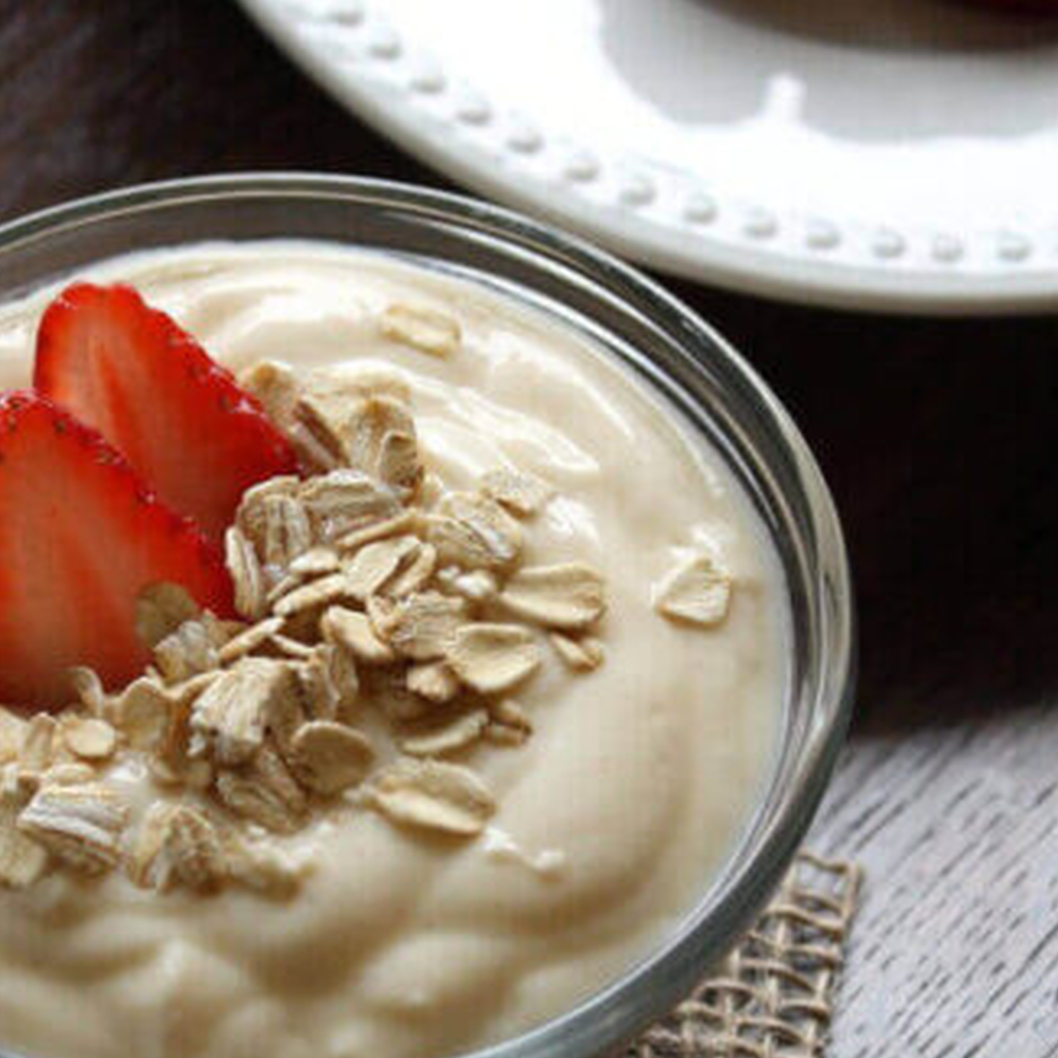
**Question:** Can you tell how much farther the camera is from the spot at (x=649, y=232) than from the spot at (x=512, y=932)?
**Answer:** Estimated 90 mm.

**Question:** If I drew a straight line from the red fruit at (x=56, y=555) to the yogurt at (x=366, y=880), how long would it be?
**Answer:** That's roughly 44 mm.

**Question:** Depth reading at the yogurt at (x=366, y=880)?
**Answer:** The depth is 379 mm.

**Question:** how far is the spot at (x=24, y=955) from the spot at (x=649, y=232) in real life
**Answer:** That's roughly 134 mm.

